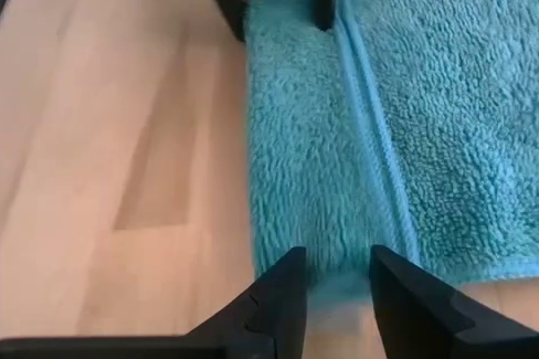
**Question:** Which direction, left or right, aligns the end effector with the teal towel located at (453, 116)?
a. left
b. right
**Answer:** b. right

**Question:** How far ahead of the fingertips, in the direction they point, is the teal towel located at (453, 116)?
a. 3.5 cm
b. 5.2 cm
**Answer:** a. 3.5 cm

